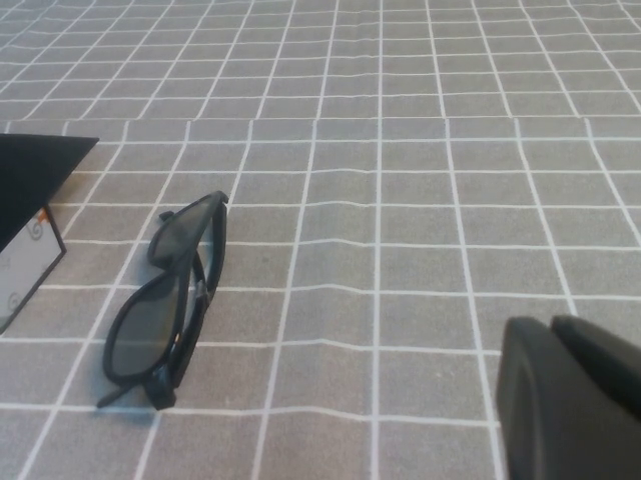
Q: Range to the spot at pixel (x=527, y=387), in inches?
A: roughly 4 inches
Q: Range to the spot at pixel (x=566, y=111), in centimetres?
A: roughly 48 centimetres
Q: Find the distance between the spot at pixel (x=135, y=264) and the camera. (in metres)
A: roughly 0.35 metres
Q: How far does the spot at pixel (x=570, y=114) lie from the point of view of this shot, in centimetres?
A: roughly 48 centimetres
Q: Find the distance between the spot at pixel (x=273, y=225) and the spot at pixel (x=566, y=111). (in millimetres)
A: roughly 267 millimetres
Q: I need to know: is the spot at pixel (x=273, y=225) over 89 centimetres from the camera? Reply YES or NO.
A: NO
